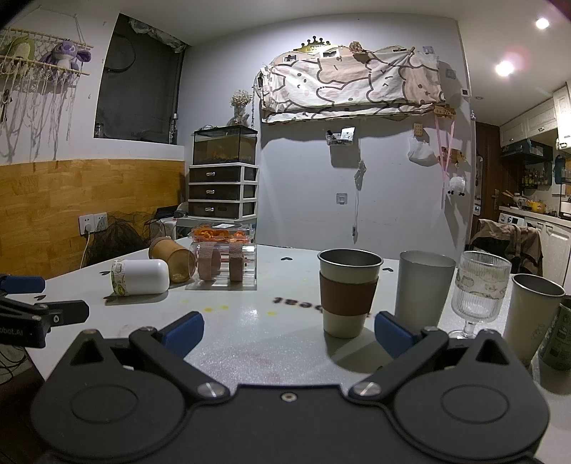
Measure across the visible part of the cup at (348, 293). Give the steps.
Physical size: about 6.7 cm
Opposite edges: (320, 293), (374, 293)
Apparent size = 374 - 320 = 54 px
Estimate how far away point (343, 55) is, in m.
1.093
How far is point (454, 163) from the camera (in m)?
1.035
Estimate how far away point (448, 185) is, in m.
1.066
